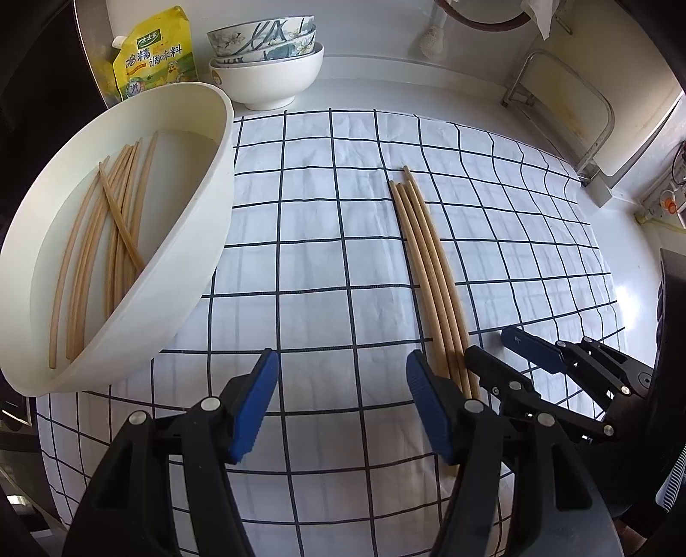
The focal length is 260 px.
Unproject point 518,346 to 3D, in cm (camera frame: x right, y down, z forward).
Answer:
(12.7, 4.3, 15.6)

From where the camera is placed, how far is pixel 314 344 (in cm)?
16.1

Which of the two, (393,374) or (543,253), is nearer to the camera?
(393,374)

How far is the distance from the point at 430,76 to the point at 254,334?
466 millimetres

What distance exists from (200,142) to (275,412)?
9.44 inches

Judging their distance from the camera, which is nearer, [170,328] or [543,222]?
[170,328]

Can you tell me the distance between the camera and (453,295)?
0.588ft

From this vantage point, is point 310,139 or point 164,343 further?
point 310,139

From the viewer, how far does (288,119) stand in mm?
229

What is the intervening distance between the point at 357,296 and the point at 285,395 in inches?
3.14

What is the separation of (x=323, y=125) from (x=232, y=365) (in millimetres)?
235

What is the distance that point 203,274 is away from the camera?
14.2 centimetres

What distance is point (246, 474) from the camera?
124 mm

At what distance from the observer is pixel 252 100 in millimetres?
227

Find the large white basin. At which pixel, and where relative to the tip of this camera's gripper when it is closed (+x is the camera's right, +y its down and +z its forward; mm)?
(189,274), offset (-81, -41, -9)

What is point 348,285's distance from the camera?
0.583 feet

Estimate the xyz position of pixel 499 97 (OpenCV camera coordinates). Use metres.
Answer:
(0.313, -0.378, 0.349)

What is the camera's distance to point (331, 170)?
21.9 centimetres
